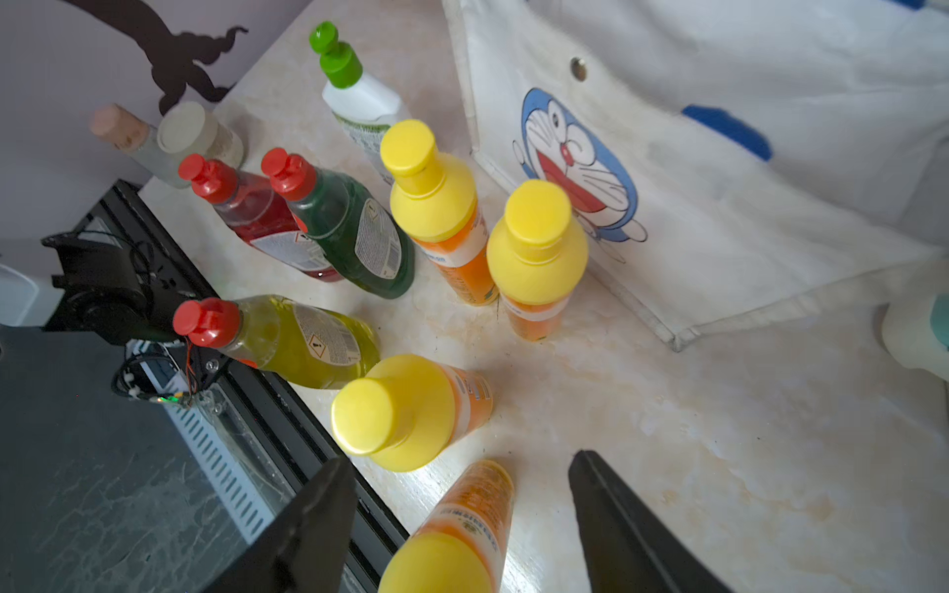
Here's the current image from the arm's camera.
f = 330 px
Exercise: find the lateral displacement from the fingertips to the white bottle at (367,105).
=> Left 8.8 cm
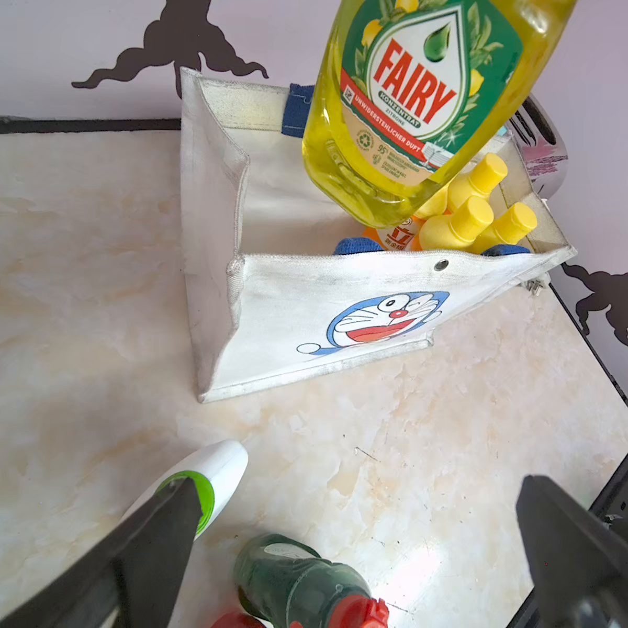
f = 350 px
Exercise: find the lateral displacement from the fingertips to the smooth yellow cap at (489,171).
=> Right 12.7 cm
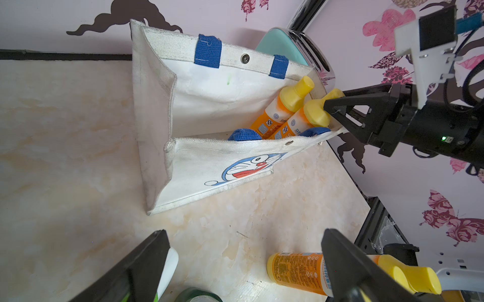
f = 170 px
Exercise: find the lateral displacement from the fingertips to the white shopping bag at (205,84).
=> Left 6.0 cm
